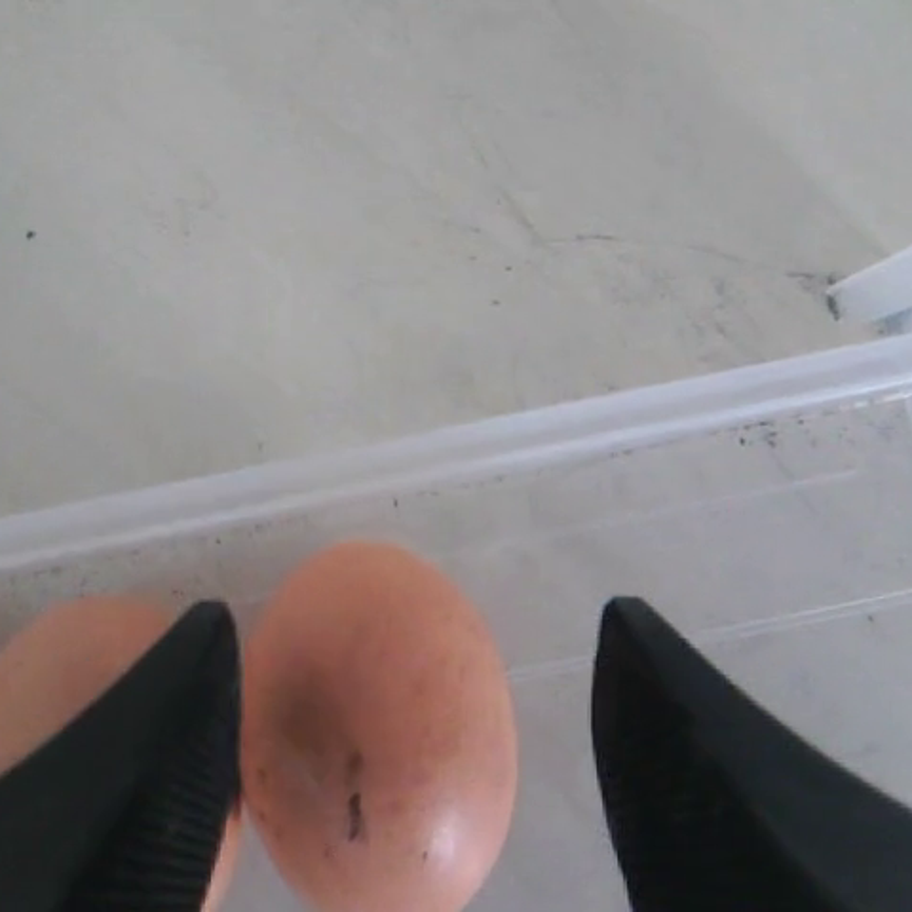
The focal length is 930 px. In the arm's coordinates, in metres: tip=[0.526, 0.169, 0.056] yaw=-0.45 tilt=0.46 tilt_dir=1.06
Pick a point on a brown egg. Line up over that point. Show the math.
Brown egg: pixel (379, 730)
Spot straight below the gripper: (416, 653)
Offset right in the image ≈ -0.005 m
Offset up in the image ≈ -0.009 m
Image right, in the arm's axes = (cos(yaw), sin(yaw)) = (cos(-0.45), sin(-0.45)) = (0.900, -0.435)
Image up, in the arm's axes = (-sin(yaw), cos(yaw)) = (0.435, 0.900)
Move = offset right * image right + offset up * image up = -0.005 * (0.900, -0.435) + (-0.009) * (0.435, 0.900) = (-0.008, -0.006) m
Goal = tip + move = (0.526, 0.169) + (-0.008, -0.006) = (0.518, 0.163) m
Distance to move = sqrt((-0.008)^2 + (-0.006)^2) = 0.010 m
Lined up already (within 0.02 m)? 0.010 < 0.02, so yes
